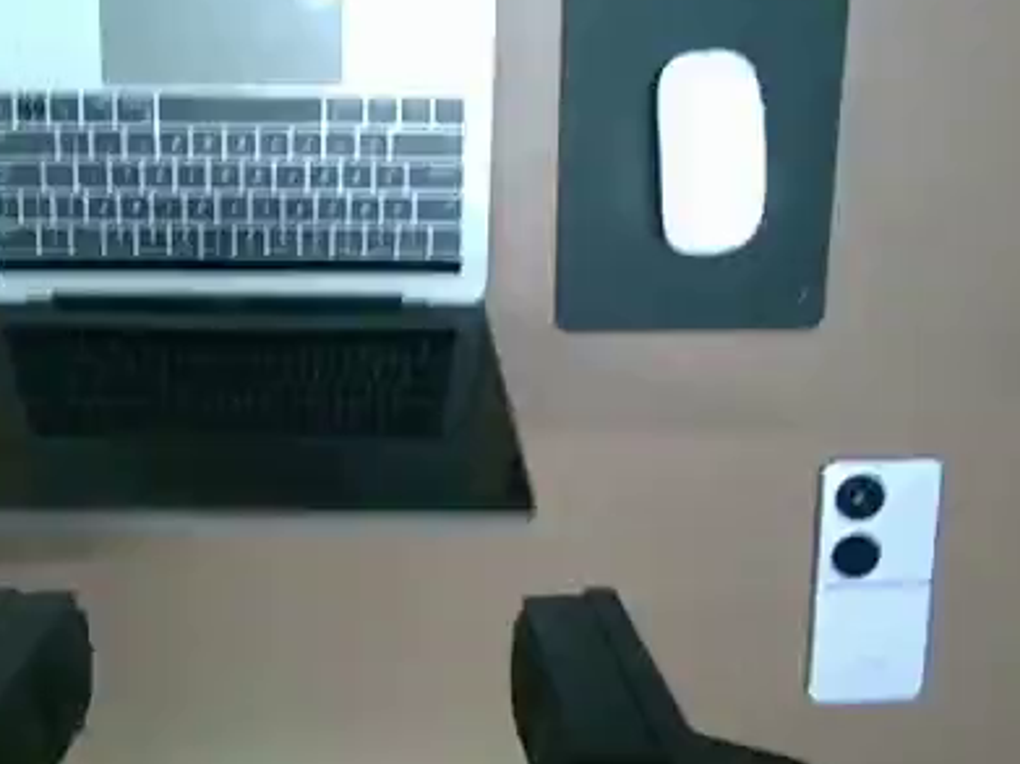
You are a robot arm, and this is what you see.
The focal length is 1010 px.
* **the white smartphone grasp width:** 7.9 cm
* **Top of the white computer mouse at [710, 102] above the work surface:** 2.2 cm
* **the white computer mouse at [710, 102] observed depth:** 55.9 cm
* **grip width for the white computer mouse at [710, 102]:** 5.8 cm
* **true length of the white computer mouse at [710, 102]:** 11.5 cm
